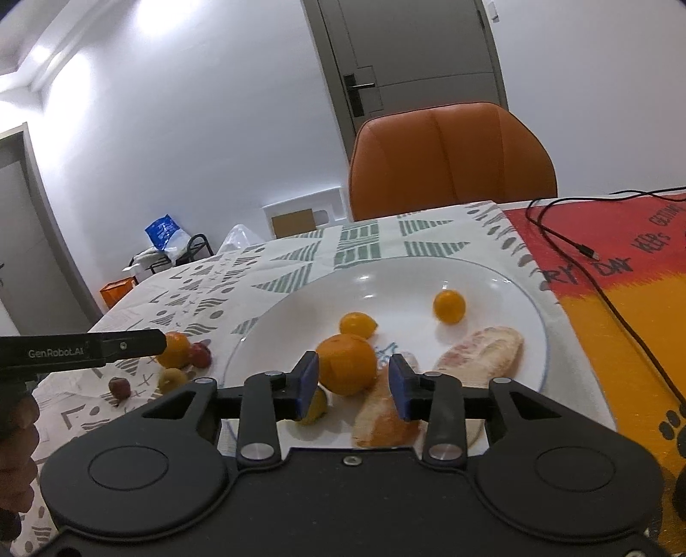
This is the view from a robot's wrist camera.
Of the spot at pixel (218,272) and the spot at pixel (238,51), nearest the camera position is the spot at pixel (218,272).
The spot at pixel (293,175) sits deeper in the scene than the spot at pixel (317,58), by 0.34 meters.
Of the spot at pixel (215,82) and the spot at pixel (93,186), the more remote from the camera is the spot at pixel (93,186).
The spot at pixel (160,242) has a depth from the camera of 1.74 meters.
